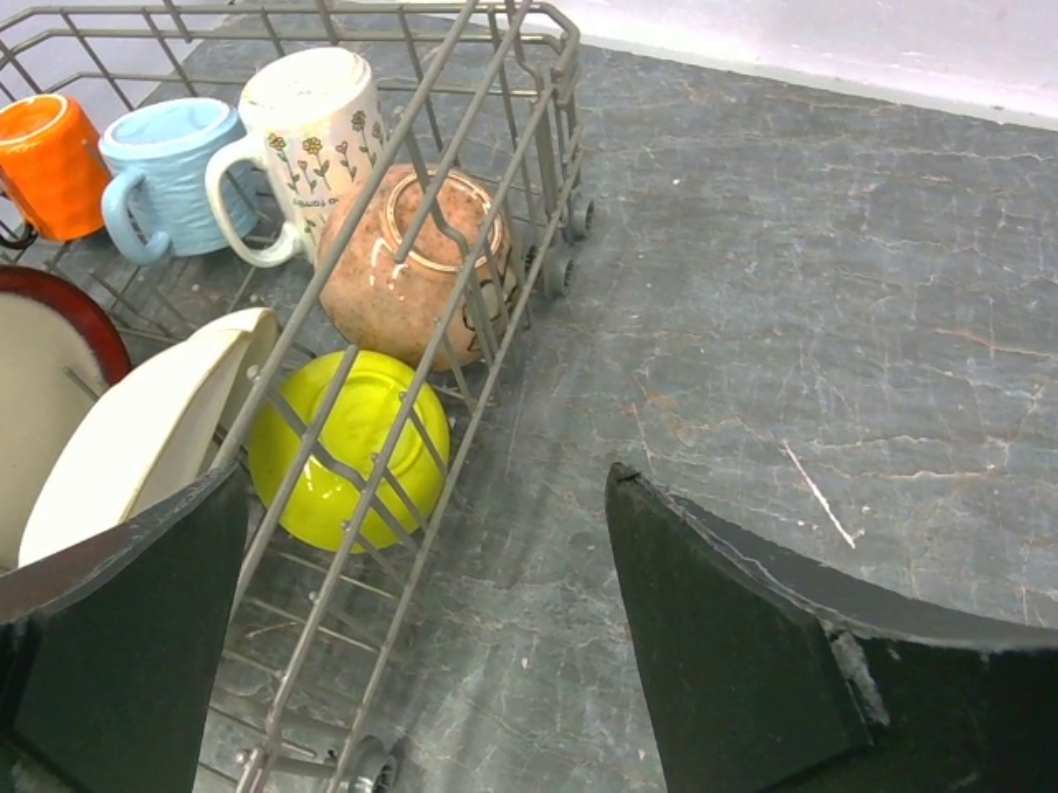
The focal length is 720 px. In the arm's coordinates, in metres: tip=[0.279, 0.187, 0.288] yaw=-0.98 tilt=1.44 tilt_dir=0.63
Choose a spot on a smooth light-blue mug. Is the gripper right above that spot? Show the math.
Smooth light-blue mug: pixel (161, 141)
Where the gripper would land: (553, 694)
Error right in the image: about -0.229 m
Error up in the image: about 0.346 m
Image right, in the arm's axes = (cos(yaw), sin(yaw)) = (cos(-0.98), sin(-0.98)) = (0.557, -0.830)
Image up, in the arm's axes = (-sin(yaw), cos(yaw)) = (0.830, 0.557)
Move = error right * image right + error up * image up = -0.229 * (0.557, -0.830) + 0.346 * (0.830, 0.557) = (0.160, 0.383) m
Target = tip + move = (0.279, 0.187) + (0.160, 0.383) = (0.439, 0.570) m
Distance to move = sqrt(0.160^2 + 0.383^2) = 0.415 m
Lined up (within 0.02 m)? 0.415 >= 0.02, so no
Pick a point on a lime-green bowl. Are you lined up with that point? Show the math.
Lime-green bowl: pixel (321, 504)
Where the gripper would land: (553, 694)
Error right in the image: about -0.098 m
Error up in the image: about 0.075 m
Image right, in the arm's axes = (cos(yaw), sin(yaw)) = (cos(-0.98), sin(-0.98)) = (0.557, -0.830)
Image up, in the arm's axes = (-sin(yaw), cos(yaw)) = (0.830, 0.557)
Move = error right * image right + error up * image up = -0.098 * (0.557, -0.830) + 0.075 * (0.830, 0.557) = (0.008, 0.123) m
Target = tip + move = (0.279, 0.187) + (0.008, 0.123) = (0.287, 0.310) m
Distance to move = sqrt(0.008^2 + 0.123^2) = 0.123 m
Lined up (within 0.02 m)? 0.123 >= 0.02, so no
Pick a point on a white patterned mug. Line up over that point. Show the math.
White patterned mug: pixel (311, 116)
Where the gripper would land: (553, 694)
Error right in the image: about -0.101 m
Error up in the image: about 0.295 m
Image right, in the arm's axes = (cos(yaw), sin(yaw)) = (cos(-0.98), sin(-0.98)) = (0.557, -0.830)
Image up, in the arm's axes = (-sin(yaw), cos(yaw)) = (0.830, 0.557)
Move = error right * image right + error up * image up = -0.101 * (0.557, -0.830) + 0.295 * (0.830, 0.557) = (0.189, 0.248) m
Target = tip + move = (0.279, 0.187) + (0.189, 0.248) = (0.468, 0.435) m
Distance to move = sqrt(0.189^2 + 0.248^2) = 0.312 m
Lined up before moving (within 0.02 m)? 0.312 >= 0.02, so no
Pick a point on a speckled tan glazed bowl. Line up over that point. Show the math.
Speckled tan glazed bowl: pixel (386, 298)
Where the gripper would land: (553, 694)
Error right in the image: about -0.064 m
Error up in the image: about 0.185 m
Image right, in the arm's axes = (cos(yaw), sin(yaw)) = (cos(-0.98), sin(-0.98)) = (0.557, -0.830)
Image up, in the arm's axes = (-sin(yaw), cos(yaw)) = (0.830, 0.557)
Move = error right * image right + error up * image up = -0.064 * (0.557, -0.830) + 0.185 * (0.830, 0.557) = (0.118, 0.156) m
Target = tip + move = (0.279, 0.187) + (0.118, 0.156) = (0.397, 0.343) m
Distance to move = sqrt(0.118^2 + 0.156^2) = 0.196 m
Lined up before moving (within 0.02 m)? 0.196 >= 0.02, so no
